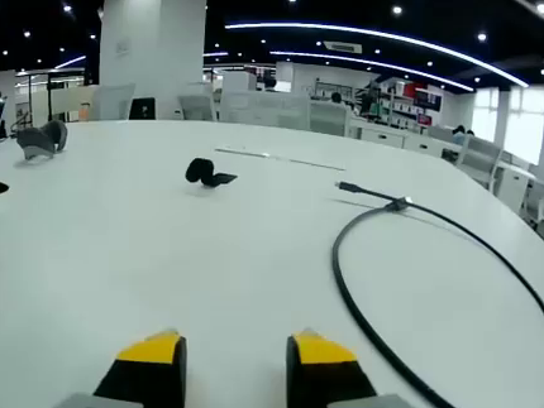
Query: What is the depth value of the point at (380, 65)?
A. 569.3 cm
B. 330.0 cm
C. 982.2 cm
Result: A. 569.3 cm
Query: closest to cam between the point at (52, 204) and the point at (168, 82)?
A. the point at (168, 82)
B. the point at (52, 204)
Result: B. the point at (52, 204)
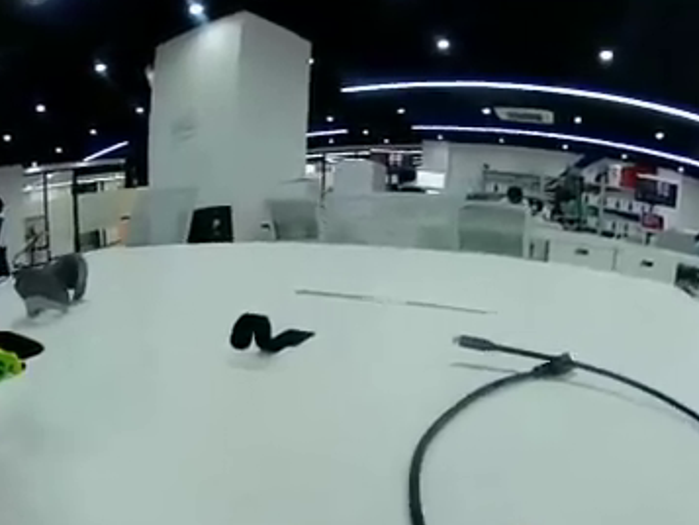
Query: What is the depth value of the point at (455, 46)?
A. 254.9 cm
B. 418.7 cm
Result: B. 418.7 cm
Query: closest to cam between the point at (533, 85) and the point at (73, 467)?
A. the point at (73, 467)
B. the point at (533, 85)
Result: A. the point at (73, 467)
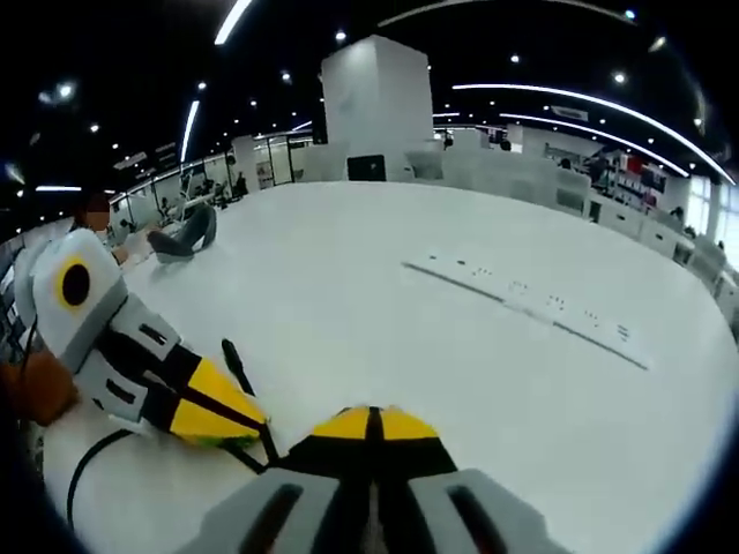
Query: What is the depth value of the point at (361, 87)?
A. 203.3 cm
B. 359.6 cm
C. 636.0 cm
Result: A. 203.3 cm
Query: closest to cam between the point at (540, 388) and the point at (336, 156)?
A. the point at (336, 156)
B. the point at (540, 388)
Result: B. the point at (540, 388)
